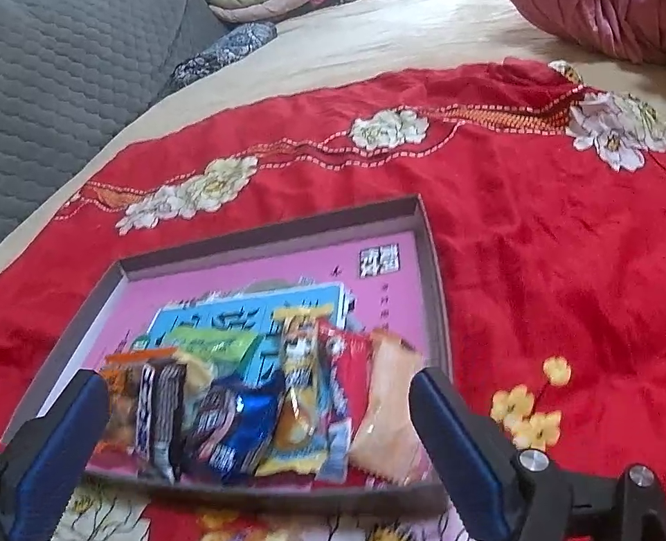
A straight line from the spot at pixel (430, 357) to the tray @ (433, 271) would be 57 millimetres long.
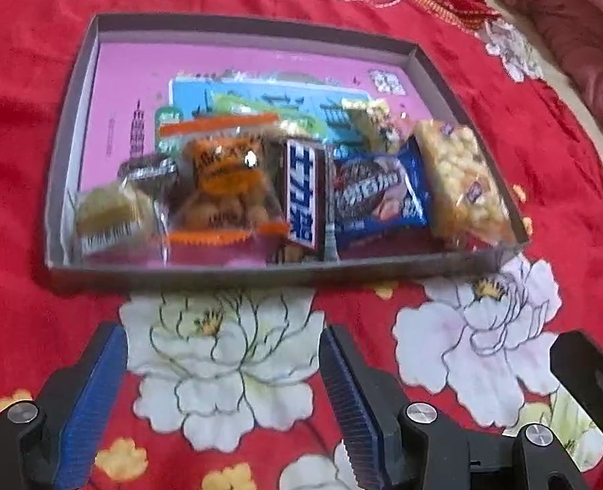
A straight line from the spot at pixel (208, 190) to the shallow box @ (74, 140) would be 97 millimetres long.
